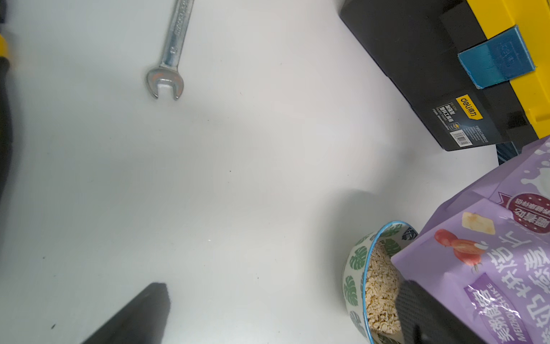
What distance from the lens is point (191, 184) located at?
0.193 m

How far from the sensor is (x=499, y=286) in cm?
19.4

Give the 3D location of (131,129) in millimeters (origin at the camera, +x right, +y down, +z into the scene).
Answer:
(-103, -29, 174)

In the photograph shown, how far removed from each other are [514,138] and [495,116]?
0.049 meters

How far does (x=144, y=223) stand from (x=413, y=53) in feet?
1.232

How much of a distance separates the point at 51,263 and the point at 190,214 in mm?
79

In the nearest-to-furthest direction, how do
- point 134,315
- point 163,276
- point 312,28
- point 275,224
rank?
point 134,315 < point 163,276 < point 275,224 < point 312,28

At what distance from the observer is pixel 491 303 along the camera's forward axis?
19.4 cm

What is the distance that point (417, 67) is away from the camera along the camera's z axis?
0.340 metres

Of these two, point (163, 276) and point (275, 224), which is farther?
point (275, 224)

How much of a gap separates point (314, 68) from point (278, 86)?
0.066 m

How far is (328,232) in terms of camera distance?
26.5 centimetres

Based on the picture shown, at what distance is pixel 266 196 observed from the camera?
0.228m

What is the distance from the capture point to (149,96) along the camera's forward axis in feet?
0.600

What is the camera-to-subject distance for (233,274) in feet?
0.662

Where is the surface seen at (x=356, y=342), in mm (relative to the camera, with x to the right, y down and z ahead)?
(87, 168, 265)

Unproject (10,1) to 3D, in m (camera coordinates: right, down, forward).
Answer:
(-0.163, -0.099, 0.147)

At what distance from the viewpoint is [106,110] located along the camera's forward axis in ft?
0.549

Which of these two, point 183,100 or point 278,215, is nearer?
point 183,100

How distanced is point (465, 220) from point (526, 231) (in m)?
0.042

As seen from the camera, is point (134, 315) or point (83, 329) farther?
point (83, 329)

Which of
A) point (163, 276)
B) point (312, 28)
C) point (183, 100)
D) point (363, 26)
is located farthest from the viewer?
point (363, 26)

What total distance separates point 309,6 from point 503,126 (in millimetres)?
338
